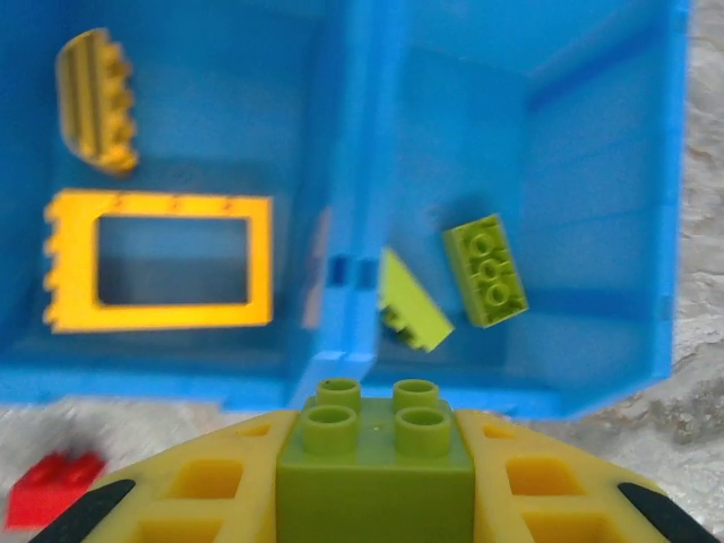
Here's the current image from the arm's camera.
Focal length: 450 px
**Question:** To slide the curved yellow brick near (96, 102) away from the centre of the photo, which side of it should you push on, right or left?
**Answer:** right

**Question:** If the robot grabbed the curved yellow brick near (96, 102) when it meant to grab the green wedge, did it err to the left or right?
**Answer:** left

**Question:** If the gripper traveled in a straight line from the camera to each object, which trip would be shorter, the curved yellow brick near (96, 102) or the green four-stud brick near (375, 481)?
**Answer:** the green four-stud brick

